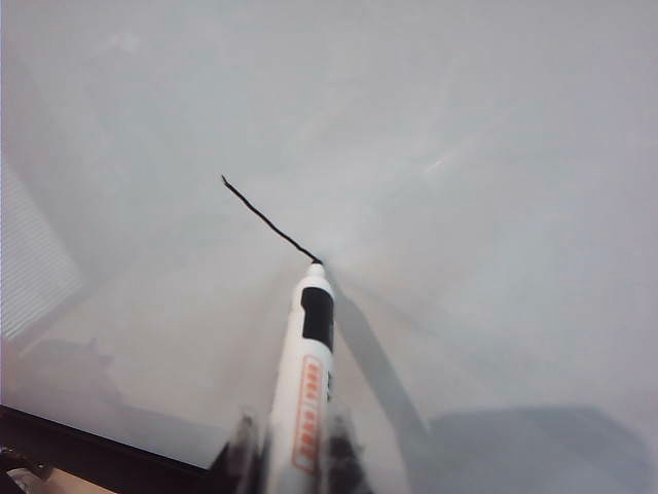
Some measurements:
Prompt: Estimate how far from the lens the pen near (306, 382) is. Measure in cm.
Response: Maybe 10.9 centimetres.

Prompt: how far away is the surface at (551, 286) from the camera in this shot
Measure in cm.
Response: 14.6 centimetres, roughly.

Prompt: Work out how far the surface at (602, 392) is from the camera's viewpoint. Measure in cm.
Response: It's about 15.8 centimetres away.

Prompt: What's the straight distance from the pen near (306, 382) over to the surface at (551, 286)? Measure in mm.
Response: approx 85 millimetres

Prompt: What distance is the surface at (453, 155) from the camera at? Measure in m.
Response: Estimated at 0.139 metres.

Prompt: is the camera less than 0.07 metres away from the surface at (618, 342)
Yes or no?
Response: no

